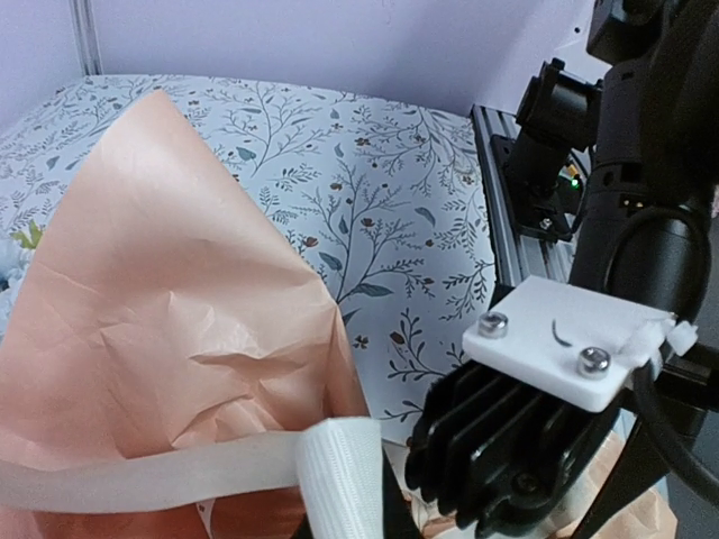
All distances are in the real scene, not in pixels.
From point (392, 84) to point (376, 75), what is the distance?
0.03 meters

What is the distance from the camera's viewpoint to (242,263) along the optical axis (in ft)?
0.46

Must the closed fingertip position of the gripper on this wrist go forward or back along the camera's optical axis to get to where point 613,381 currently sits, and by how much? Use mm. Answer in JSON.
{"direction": "back", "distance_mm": 33}

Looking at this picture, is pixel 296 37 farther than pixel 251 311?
Yes

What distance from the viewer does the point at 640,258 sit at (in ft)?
0.35

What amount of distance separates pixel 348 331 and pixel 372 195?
0.15 meters

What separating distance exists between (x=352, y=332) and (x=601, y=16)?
23.8 cm

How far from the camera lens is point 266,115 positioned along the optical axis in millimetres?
456

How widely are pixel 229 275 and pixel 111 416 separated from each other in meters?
0.09

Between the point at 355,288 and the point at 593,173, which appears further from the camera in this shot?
the point at 355,288

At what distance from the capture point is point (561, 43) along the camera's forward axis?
1.523 feet

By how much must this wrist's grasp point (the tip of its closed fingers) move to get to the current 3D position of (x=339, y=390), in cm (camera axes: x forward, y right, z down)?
(6.2, -0.7, 0.1)

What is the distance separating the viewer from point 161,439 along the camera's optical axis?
0.14 meters

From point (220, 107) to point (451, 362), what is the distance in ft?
1.40

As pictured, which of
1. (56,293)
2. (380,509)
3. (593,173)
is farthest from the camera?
(593,173)

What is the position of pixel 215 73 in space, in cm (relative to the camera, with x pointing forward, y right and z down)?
(58.1, -24.6, -33.3)

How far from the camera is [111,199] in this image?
0.377ft

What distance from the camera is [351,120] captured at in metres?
0.47

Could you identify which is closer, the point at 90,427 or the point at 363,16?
the point at 90,427

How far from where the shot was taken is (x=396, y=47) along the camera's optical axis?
520mm

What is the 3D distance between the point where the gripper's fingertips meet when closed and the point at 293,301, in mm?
72

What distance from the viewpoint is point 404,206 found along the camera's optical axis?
35.8 centimetres

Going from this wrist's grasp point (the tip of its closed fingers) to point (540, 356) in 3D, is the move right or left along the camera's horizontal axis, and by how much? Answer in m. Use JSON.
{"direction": "right", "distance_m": 0.038}

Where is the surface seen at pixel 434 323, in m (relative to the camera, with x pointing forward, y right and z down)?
(0.270, 0.056, 0.043)

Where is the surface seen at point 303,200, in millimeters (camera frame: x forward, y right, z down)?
(345, -48, -58)

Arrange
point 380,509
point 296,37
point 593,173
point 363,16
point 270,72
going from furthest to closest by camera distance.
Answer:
point 270,72 > point 296,37 > point 363,16 > point 593,173 > point 380,509

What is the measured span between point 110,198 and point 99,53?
726 mm
